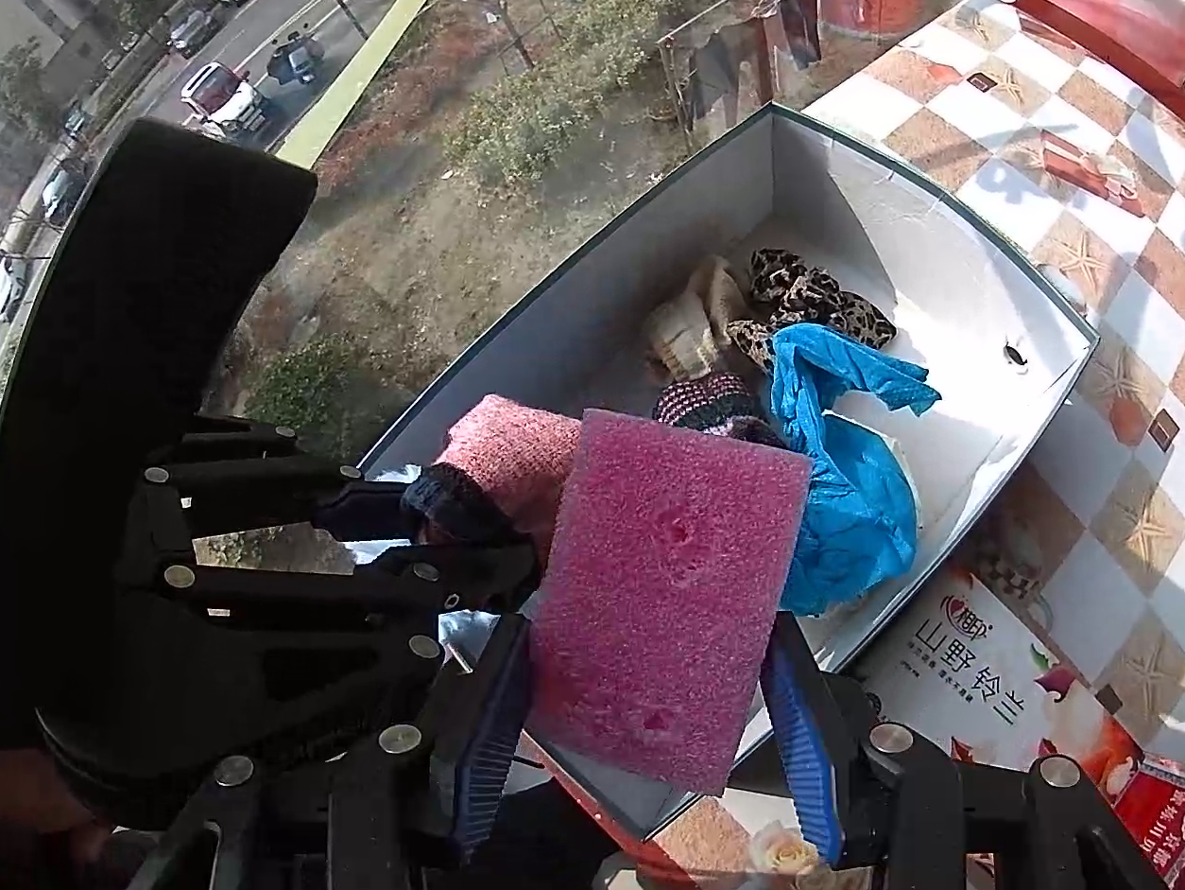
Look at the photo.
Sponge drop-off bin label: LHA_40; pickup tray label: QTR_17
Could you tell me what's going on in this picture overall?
A black gripper is holding a rectangular sponge above an open box with several crumpled soft items inside. The box rests by a window on a checked surface decorated with starfish and shells. Outside there is bare ground with some bushes, and a road with vehicles.
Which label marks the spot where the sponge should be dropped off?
The sponge should be dropped off at the bin labelled LHA_40.
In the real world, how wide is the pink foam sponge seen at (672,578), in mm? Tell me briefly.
Approximately 45 millimeters.
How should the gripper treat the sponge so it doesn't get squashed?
Hold it by its two sides with just enough pressure to keep it from slipping, since it is soft.
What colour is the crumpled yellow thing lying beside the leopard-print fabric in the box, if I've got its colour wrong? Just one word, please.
Blue
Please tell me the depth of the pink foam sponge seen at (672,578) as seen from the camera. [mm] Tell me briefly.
106 millimeters or so.
